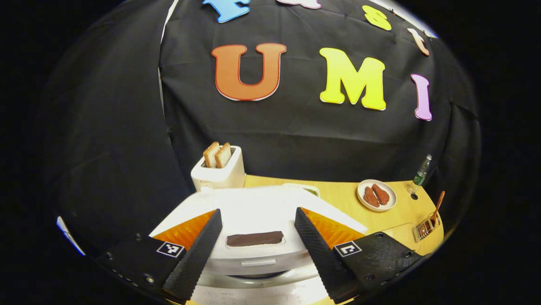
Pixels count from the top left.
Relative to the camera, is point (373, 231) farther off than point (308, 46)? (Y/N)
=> N
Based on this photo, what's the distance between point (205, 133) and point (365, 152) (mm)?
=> Roughly 748 mm.
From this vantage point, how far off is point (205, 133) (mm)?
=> Somewhere near 627 mm.
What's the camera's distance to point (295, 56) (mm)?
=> Close to 495 mm.
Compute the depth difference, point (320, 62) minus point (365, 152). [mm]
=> Approximately -124 mm.
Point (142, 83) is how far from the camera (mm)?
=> Point (142, 83) sits about 396 mm away.
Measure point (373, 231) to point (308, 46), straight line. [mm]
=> My estimate is 811 mm.
